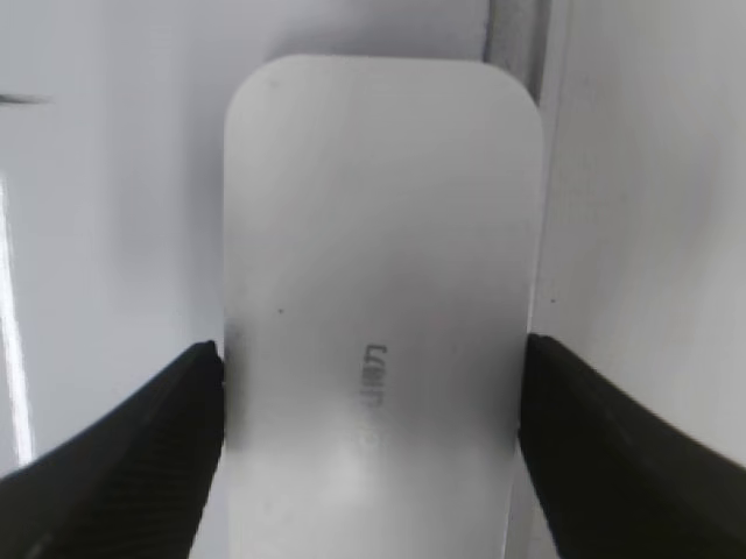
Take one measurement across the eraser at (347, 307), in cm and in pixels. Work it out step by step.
Actual size ≈ 5.7 cm
Edges: (225, 307), (528, 307)
Size in pixels = 528 - 225 = 303 px
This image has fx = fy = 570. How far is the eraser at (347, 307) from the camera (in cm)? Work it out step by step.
Distance = focal length · actual size / size in pixels = 570 · 5.7 / 303 = 10.7 cm
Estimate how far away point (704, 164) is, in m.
0.147
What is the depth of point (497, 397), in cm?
11.0
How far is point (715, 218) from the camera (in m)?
0.151
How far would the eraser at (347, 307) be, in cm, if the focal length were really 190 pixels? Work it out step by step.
Distance = focal length · actual size / size in pixels = 190 · 5.7 / 303 = 3.6 cm
